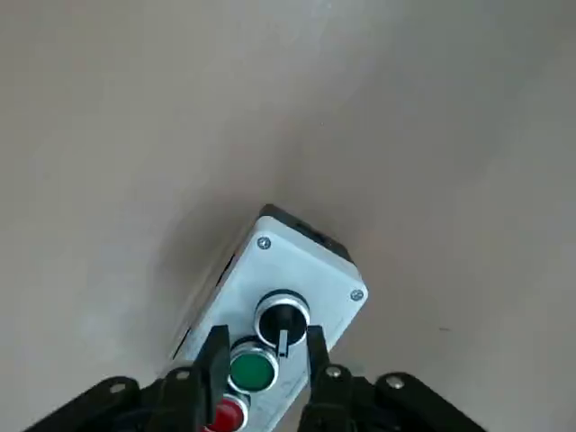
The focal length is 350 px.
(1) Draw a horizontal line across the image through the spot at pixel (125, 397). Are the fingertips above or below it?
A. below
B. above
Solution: B
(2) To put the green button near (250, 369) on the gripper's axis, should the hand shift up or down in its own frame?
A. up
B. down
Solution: B
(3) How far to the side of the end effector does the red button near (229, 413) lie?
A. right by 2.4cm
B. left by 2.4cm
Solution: B
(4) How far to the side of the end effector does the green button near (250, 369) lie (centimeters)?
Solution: left by 1.2cm
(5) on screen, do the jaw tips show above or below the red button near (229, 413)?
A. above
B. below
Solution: A
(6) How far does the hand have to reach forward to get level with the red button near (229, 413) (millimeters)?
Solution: 25mm
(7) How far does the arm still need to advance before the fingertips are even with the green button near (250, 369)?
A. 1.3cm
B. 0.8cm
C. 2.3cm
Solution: C
